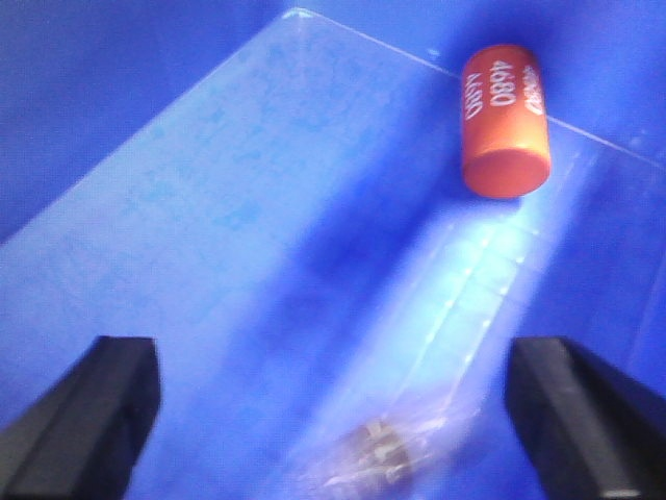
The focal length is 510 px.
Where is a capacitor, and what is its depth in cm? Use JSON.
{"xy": [505, 119], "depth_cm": 30.0}
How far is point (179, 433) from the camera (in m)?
0.253
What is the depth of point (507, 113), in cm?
30.1
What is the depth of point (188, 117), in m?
0.336
